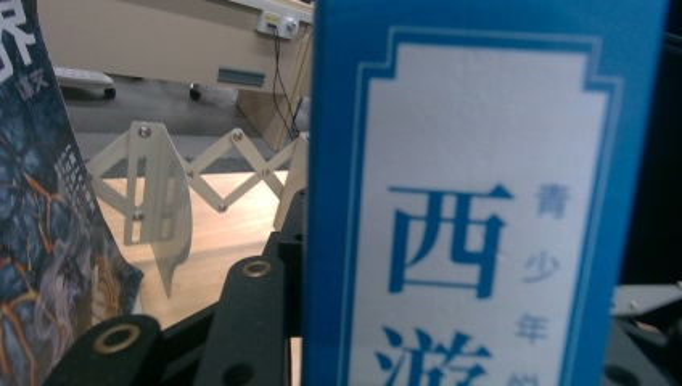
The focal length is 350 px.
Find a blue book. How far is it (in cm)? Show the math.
Position in the image: (481, 95)
Edge pixels: (311, 189), (632, 194)
Apparent size = √((632 − 311)² + (194 − 189)²) = 321 px
True size ≈ 4.6 cm
Distance = focal length × true size / apparent size = 350 × 4.6 / 321 = 5.0 cm
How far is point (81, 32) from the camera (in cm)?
117.2
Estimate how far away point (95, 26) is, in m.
1.181
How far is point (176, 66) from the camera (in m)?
1.401
